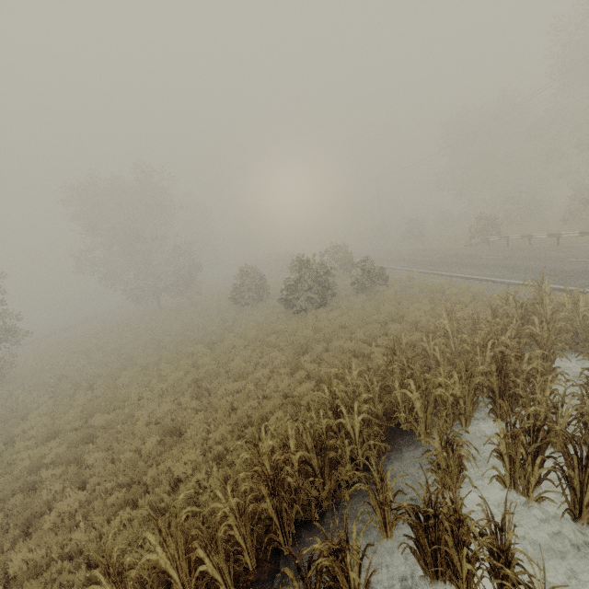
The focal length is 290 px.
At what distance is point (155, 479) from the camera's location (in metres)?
7.30

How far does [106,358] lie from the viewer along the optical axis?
775 inches

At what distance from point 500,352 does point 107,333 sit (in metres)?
33.9

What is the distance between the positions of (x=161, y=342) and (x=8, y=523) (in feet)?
45.6

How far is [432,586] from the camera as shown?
3926 millimetres

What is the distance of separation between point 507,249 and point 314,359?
18.6 meters

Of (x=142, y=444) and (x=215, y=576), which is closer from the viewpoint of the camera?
(x=215, y=576)

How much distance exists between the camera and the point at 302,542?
17.0 feet

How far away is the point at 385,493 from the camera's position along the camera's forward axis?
15.0 ft

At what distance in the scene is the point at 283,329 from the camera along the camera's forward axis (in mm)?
16859

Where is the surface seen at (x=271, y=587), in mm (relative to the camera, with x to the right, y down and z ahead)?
(-353, 4588, 4609)

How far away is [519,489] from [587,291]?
1041 cm

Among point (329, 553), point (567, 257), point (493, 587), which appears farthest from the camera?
point (567, 257)

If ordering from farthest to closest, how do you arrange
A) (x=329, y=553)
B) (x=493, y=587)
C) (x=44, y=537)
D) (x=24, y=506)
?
(x=24, y=506), (x=44, y=537), (x=493, y=587), (x=329, y=553)

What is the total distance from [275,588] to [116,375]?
48.8 feet

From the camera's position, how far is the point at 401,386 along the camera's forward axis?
6898 mm

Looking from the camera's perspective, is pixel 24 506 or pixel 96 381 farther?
pixel 96 381

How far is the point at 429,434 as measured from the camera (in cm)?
649

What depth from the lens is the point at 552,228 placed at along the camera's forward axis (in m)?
24.9

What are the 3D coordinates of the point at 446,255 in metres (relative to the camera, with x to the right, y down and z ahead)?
(13.07, -3.36, 25.27)

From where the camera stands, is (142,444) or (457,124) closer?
(142,444)
